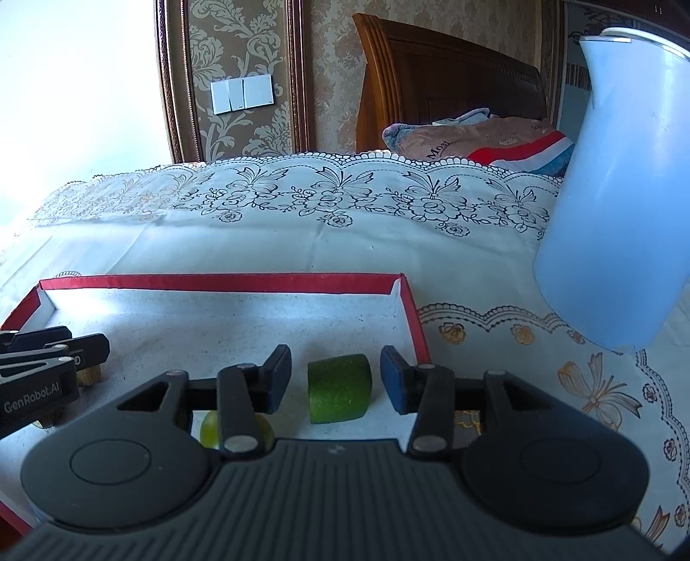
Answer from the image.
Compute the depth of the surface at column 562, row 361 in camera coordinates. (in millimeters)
Around 172 millimeters.
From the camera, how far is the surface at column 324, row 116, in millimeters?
Around 971 millimeters.
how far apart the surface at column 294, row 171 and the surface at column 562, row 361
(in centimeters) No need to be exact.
Around 39 centimeters.
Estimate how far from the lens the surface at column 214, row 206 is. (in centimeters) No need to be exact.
Around 37 centimeters.
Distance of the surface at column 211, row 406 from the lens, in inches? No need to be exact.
Around 3 inches.
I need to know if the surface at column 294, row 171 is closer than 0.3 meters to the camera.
No.
